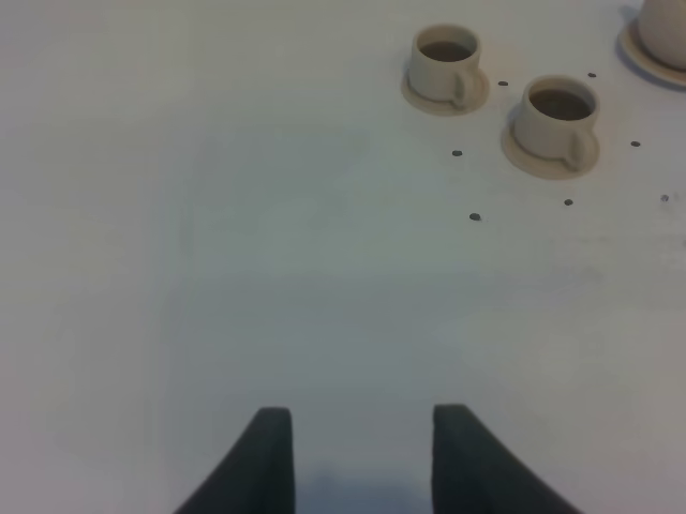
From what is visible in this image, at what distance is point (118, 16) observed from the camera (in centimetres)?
54.2

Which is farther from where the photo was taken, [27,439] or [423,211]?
[423,211]

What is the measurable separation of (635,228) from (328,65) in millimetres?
254

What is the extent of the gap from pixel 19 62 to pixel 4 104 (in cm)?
4.8

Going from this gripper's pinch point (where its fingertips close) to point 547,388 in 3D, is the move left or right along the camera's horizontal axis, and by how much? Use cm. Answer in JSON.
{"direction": "right", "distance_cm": 10.2}

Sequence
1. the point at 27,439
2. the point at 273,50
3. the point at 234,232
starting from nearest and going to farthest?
the point at 27,439 < the point at 234,232 < the point at 273,50

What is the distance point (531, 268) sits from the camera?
0.393 metres

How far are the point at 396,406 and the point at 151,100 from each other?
0.294 m

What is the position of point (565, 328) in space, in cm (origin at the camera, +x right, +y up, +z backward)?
(12.2, -3.8, -36.9)

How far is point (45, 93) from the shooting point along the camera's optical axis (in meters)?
0.487

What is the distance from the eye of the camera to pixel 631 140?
1.498 ft

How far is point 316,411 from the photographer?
0.340 m

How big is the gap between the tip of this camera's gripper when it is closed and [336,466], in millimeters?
212

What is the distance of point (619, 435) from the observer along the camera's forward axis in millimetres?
332

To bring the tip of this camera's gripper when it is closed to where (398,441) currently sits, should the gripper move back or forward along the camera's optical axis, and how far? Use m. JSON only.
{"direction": "forward", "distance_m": 0.207}

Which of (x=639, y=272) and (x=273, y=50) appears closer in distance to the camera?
(x=639, y=272)

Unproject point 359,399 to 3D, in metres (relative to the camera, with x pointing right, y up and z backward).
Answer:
(0.006, -0.073, -0.344)

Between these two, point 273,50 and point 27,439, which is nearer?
point 27,439

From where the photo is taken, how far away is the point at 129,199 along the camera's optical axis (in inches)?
16.74

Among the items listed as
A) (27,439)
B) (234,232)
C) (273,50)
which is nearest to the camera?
(27,439)

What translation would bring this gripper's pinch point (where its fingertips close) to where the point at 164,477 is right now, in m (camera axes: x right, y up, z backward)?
(-0.094, -0.076, -0.197)

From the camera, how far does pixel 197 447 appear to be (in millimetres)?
329

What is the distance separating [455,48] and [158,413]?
1.087 feet

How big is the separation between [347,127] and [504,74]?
13.3 cm

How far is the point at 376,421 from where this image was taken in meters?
0.337

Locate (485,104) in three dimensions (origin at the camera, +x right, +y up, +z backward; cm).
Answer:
(10.0, 11.5, -48.0)

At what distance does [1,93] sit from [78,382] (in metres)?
0.260
